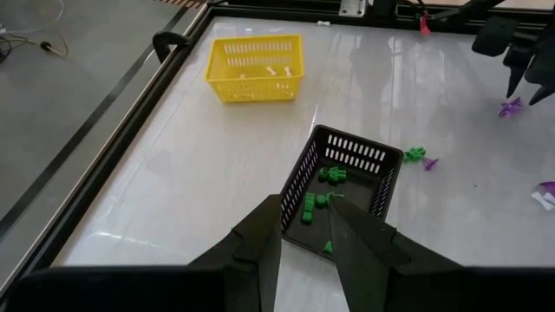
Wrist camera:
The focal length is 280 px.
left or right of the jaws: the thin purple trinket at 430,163 right
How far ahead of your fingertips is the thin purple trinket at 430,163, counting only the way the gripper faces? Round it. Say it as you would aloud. twenty-six centimetres
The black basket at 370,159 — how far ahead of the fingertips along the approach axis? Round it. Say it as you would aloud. twenty-four centimetres
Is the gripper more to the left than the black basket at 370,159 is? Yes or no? yes
